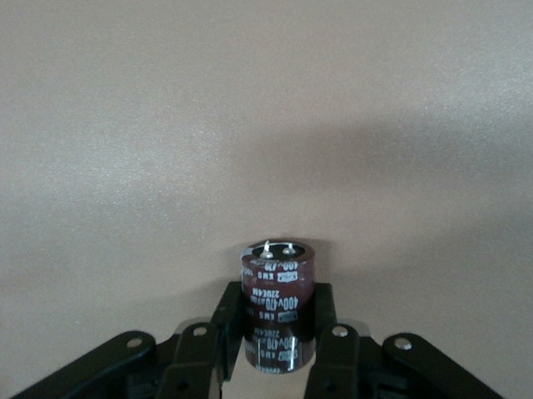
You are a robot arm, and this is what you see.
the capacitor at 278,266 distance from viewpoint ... 13 cm.
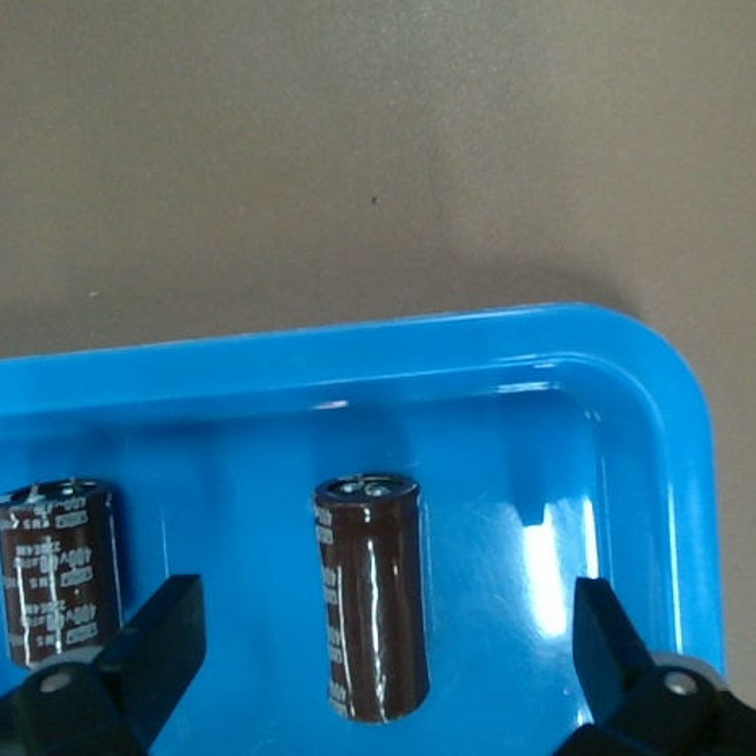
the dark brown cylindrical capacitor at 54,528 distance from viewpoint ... 17 cm.
